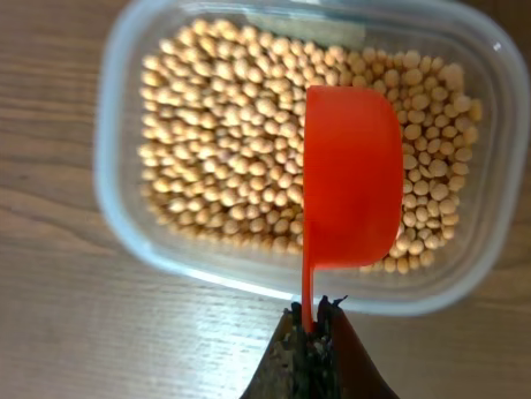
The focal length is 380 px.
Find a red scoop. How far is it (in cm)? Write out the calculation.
Position in the image: (354, 160)
Edges: (304, 209), (399, 210)
Size in pixels = sqrt((399 - 304)^2 + (210 - 209)^2) = 95 px
True size ≈ 2.6 cm
Depth = focal length * true size / size in pixels = 380 * 2.6 / 95 = 10.4 cm
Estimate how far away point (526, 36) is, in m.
0.19
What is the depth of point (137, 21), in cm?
14.2
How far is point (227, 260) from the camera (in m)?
0.16
